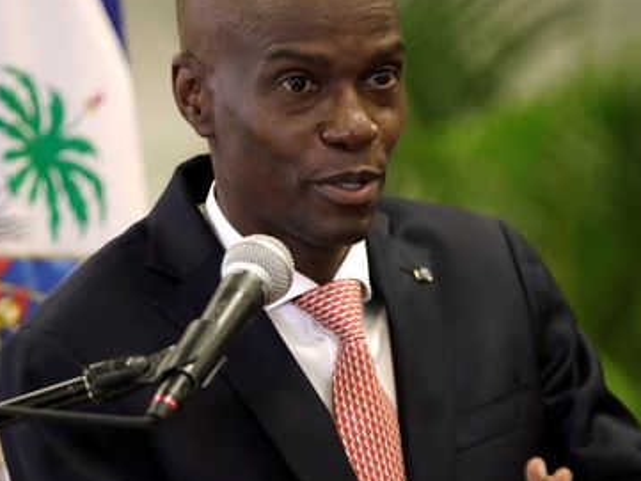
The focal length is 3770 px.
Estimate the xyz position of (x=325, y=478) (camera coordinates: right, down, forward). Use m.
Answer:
(0.01, 0.30, 4.83)

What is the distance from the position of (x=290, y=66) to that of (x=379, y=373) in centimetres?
54

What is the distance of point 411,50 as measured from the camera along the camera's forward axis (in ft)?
34.5

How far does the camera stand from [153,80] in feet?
37.2

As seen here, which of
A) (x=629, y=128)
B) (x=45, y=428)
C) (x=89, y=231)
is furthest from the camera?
(x=629, y=128)

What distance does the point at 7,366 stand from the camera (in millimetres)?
4996

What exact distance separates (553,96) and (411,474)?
5.36 meters

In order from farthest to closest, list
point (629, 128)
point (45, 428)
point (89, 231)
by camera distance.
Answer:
point (629, 128) → point (89, 231) → point (45, 428)

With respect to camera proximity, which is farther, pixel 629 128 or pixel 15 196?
pixel 629 128

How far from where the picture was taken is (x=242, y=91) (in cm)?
494

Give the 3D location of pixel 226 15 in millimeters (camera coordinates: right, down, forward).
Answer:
(-124, -296, 4959)

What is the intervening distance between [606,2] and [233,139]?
660 cm

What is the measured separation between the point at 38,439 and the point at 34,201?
2.97m

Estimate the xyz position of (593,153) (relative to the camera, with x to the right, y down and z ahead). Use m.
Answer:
(0.73, -0.23, 10.03)

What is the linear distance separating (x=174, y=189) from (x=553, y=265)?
15.5 ft

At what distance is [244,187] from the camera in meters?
5.02

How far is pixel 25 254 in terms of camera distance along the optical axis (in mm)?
7783

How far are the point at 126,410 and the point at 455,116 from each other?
5.91m

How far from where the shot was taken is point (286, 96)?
191 inches

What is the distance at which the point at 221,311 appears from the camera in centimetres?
396

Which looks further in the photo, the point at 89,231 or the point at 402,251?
the point at 89,231

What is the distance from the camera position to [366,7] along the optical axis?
15.9 ft

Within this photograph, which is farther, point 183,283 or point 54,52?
point 54,52
